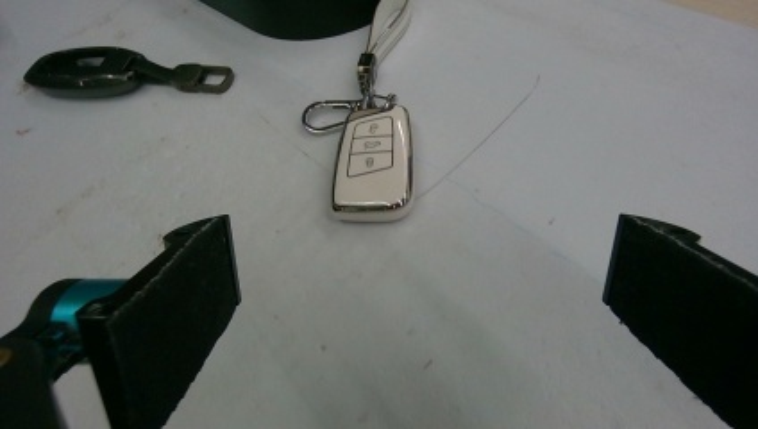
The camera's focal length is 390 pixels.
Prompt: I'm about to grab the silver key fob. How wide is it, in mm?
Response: 37 millimetres

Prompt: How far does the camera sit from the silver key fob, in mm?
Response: 185 millimetres

